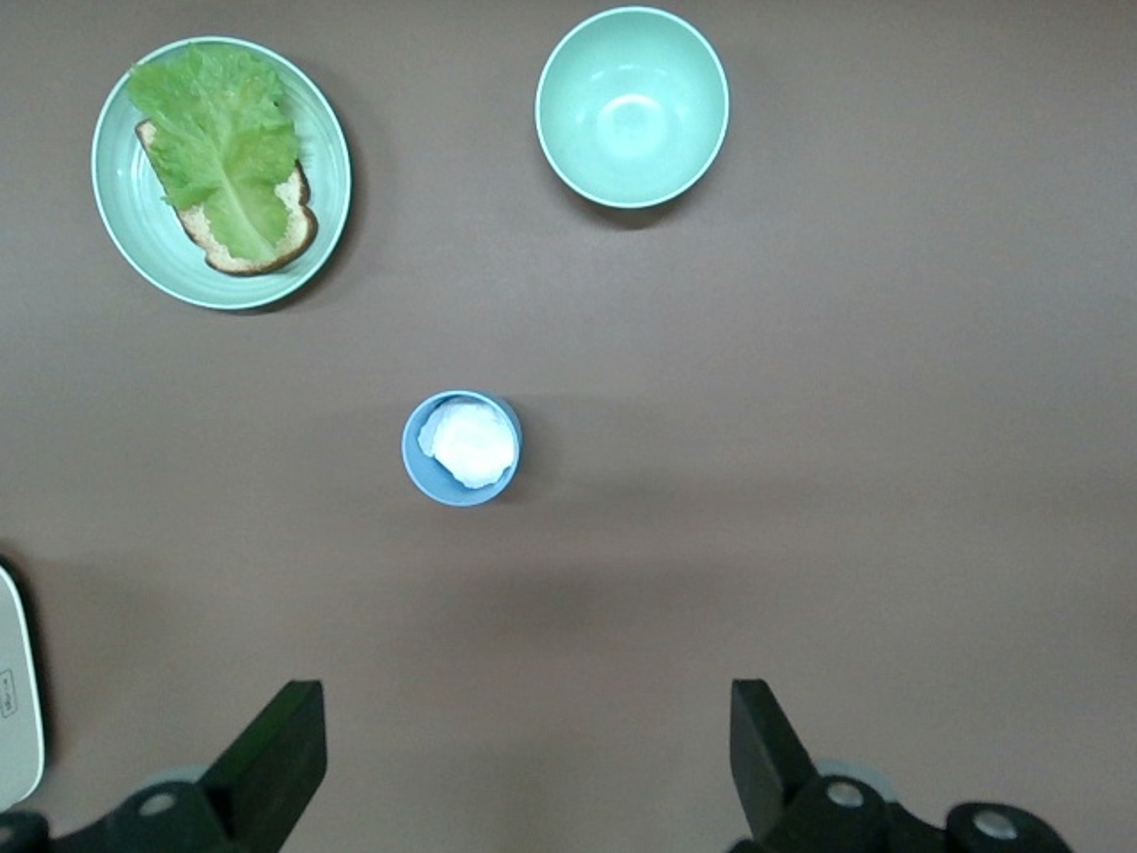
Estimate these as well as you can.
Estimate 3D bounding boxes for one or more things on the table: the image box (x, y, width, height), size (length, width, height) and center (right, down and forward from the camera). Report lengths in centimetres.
- small blue bowl: [402, 389, 120, 117]; [8.6, 8.1, 7.7]; [-7.5, 1.3, 52.7] cm
- mint green bowl: [535, 7, 193, 201]; [13.2, 13.1, 4.4]; [4.6, -23.1, 50.9] cm
- mint green plate: [91, 37, 261, 272]; [20.2, 19.7, 1.7]; [-26.8, -19.5, 53.8] cm

